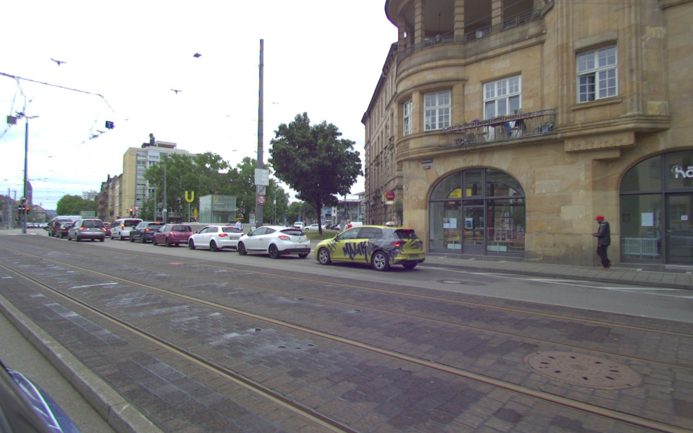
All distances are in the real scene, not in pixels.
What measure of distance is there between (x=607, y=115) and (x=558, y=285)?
6774mm

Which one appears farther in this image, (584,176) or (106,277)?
(584,176)

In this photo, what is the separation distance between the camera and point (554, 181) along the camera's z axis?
1399cm

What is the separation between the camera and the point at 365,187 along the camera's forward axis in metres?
52.7

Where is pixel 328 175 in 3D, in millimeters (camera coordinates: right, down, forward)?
(-1685, -3739, 35689)

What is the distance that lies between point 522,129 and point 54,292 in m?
15.4

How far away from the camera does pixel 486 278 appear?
10.8m

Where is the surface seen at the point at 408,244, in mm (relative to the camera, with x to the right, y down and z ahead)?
(1923, 838, 11952)

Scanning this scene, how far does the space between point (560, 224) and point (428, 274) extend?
19.5 feet

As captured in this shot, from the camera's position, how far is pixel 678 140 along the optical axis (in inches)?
472

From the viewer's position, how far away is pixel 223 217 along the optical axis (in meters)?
42.1

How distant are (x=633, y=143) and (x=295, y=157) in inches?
984

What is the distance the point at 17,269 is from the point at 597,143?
18922mm

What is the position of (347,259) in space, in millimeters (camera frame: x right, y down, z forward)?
(46, 1420, 13019)

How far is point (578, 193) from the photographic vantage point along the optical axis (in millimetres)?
13479

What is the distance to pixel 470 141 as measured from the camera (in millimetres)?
16356

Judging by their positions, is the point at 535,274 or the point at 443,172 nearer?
the point at 535,274

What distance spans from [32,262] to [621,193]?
20688 millimetres

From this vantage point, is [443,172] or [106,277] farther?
[443,172]

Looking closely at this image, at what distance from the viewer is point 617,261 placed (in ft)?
42.6

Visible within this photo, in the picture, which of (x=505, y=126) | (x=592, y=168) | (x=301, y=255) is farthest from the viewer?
(x=301, y=255)

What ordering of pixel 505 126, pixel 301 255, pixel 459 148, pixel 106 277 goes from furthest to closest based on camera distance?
pixel 301 255 > pixel 459 148 > pixel 505 126 > pixel 106 277

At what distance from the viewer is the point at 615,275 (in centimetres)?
1128
